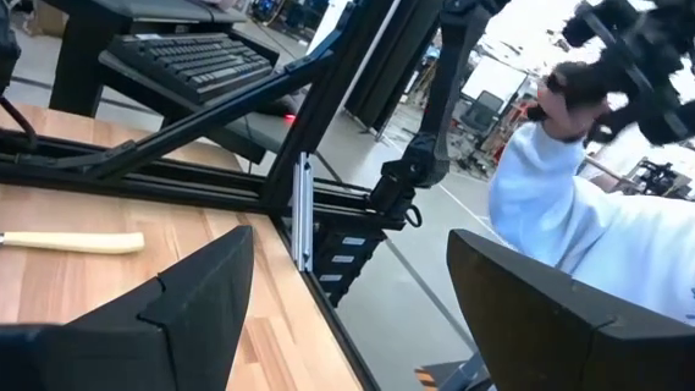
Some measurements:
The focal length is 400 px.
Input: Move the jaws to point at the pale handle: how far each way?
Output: Left by 21.2 cm / down by 12.5 cm
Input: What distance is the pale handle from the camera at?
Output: 35.6 cm
